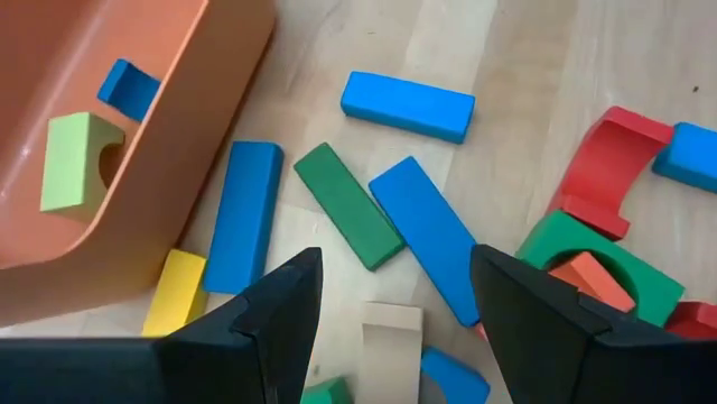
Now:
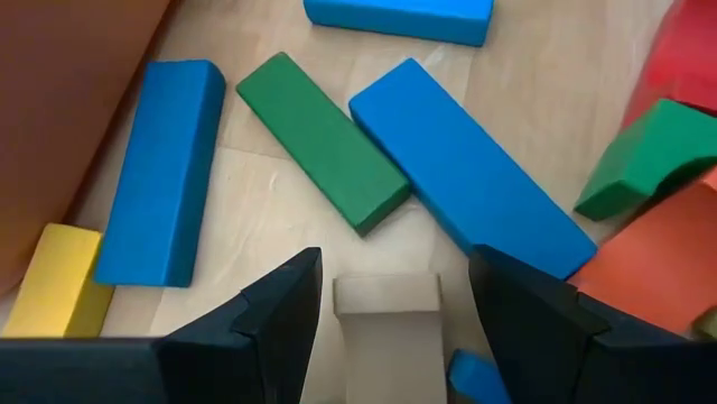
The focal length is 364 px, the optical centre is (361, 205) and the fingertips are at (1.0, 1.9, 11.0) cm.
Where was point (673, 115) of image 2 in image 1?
[560, 220]
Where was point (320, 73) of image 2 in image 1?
[349, 152]
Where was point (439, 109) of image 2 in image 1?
[426, 194]
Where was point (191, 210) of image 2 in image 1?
[262, 244]
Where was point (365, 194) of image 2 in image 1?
[375, 245]
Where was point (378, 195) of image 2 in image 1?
[383, 248]
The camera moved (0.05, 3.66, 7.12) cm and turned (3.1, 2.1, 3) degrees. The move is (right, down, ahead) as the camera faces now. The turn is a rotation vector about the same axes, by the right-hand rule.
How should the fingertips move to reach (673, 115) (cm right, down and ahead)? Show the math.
Match in image 1: (560, 220)
Lens distortion: small
Corrected for the turn = (560, 220) rotated by (-3.1, -2.1, -3) degrees = (545, 229)
Disparity in x = 545 − 673 = -128 px
Pixels from centre = 545 − 361 = 184 px
Depth = (focal length × move right − pixels from centre × move ahead) / disparity = (364 × 0.05 − 184 × 7.12) / (-128) = (18.2 − 1310.08) / (-128) = -1291.88 / (-128) = 10.1 cm
Right of the camera = (x − centre x) × depth / focal length = (673 − 361) × 10.1 / 364 = 8.7 cm
Down from the camera = (y − centre y) × depth / focal length = (115 − 205) × 10.1 / 364 = -2.5 cm
Offset = (right, down, depth) − fingertips = (8.7, -2.5, 10.1) − (1.0, 1.9, 11.0) = (7.7, -4.4, -0.9) cm
Between the fingers? no
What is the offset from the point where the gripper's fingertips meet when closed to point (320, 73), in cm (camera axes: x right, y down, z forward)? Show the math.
Match in image 1: (349, 152)
Lens distortion: small
Corrected for the turn = (349, 152) rotated by (-3.1, -2.1, -3) degrees = (334, 173)
Disparity in y = 173 − 73 = 100 px
Pixels from centre = 173 − 205 = -32 px
Depth = (focal length × move down − pixels from centre × move ahead) / disparity = (364 × 3.66 − (-32) × 7.12) / 100 = (1332.24 − (-227.84)) / 100 = 1560.08 / 100 = 15.6 cm
Right of the camera = (x − centre x) × depth / focal length = (320 − 361) × 15.6 / 364 = -1.8 cm
Down from the camera = (y − centre y) × depth / focal length = (73 − 205) × 15.6 / 364 = -5.7 cm
Offset = (right, down, depth) − fingertips = (-1.8, -5.7, 15.6) − (1.0, 1.9, 11.0) = (-2.8, -7.6, 4.6) cm
Between the fingers? no
